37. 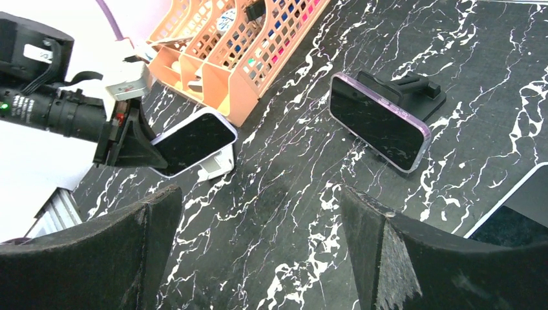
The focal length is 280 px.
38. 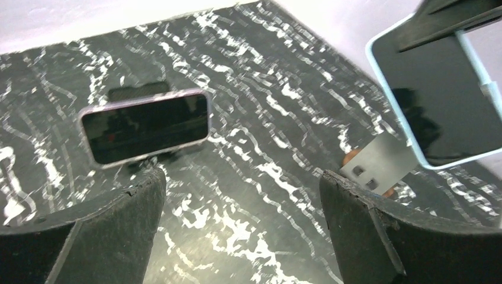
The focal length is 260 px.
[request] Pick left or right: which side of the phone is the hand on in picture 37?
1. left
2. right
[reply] 1
